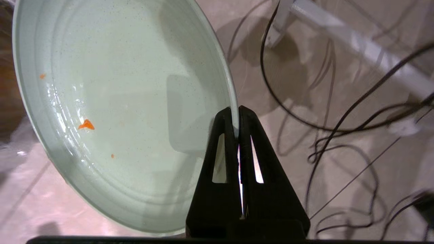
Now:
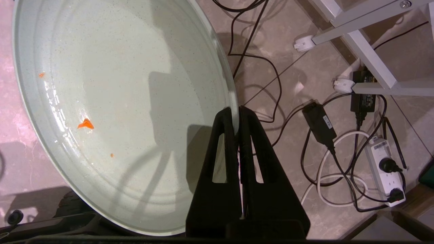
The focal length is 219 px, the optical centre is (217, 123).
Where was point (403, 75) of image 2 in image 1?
out of view
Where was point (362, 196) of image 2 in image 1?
out of view
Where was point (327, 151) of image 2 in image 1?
out of view
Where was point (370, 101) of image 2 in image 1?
out of view
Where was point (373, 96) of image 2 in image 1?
out of view
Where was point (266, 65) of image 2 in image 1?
[350, 154]
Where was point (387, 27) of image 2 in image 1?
out of view
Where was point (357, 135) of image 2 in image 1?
out of view
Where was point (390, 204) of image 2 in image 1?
out of view
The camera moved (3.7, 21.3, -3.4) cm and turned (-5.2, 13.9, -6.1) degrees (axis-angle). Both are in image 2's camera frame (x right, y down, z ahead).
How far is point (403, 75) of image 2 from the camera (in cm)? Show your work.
Match in image 1: out of view, so can't triangulate
Estimated depth ≈ 66.9 cm
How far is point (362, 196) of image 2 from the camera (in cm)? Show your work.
Match in image 1: out of view, so can't triangulate
Estimated depth ≈ 72.2 cm
